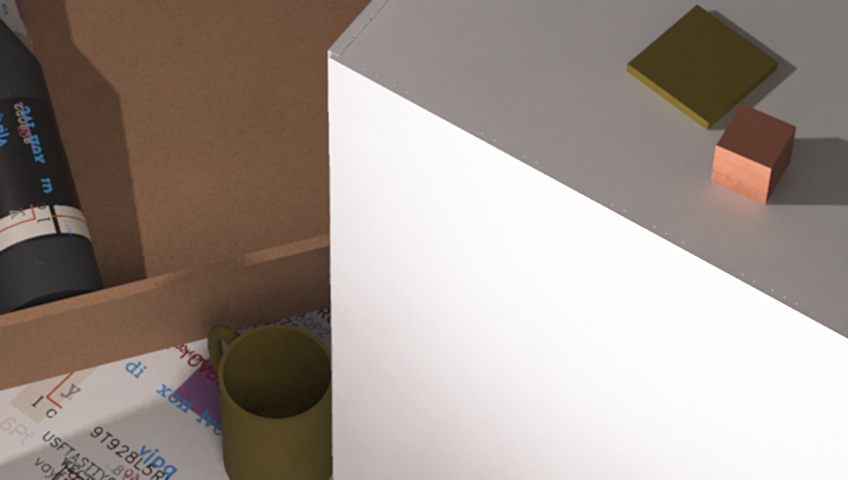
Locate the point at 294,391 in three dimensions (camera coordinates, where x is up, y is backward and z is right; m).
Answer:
(-0.103, -2.372, -0.088)

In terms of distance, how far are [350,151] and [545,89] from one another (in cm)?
12.1

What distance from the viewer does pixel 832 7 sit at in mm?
1792

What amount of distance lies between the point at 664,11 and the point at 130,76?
2.760 feet

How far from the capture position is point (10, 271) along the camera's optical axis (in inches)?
93.25

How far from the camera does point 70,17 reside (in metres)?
2.59

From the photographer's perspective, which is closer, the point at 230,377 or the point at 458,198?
the point at 458,198

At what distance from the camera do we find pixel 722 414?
1.79 m

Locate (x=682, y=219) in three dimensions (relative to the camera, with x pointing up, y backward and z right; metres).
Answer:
(0.010, -1.713, 0.127)

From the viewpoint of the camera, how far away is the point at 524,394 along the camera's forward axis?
189.2cm

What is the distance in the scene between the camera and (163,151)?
2519 millimetres

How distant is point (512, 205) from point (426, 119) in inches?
2.44

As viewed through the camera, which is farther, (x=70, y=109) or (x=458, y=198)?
(x=70, y=109)

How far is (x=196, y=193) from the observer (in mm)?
2498

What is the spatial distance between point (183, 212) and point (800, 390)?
33.27 inches

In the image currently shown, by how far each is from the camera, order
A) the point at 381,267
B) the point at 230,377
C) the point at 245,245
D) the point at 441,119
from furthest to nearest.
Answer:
the point at 245,245 > the point at 230,377 > the point at 381,267 > the point at 441,119

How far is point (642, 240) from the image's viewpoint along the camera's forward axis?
5.633 feet

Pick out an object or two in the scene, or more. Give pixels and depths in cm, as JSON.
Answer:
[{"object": "mug", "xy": [274, 390], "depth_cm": 237.3}, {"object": "cube", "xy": [753, 153], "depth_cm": 170.0}]
